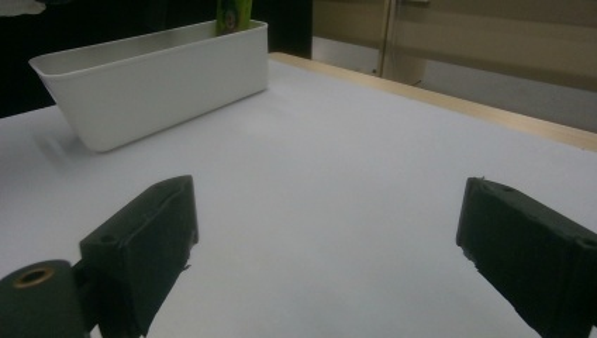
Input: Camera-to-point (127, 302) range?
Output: 6.1cm
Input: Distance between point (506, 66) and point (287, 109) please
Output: 150.4cm
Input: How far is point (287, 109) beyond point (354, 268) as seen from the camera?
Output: 21.0cm
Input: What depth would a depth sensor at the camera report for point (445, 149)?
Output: 33.6cm
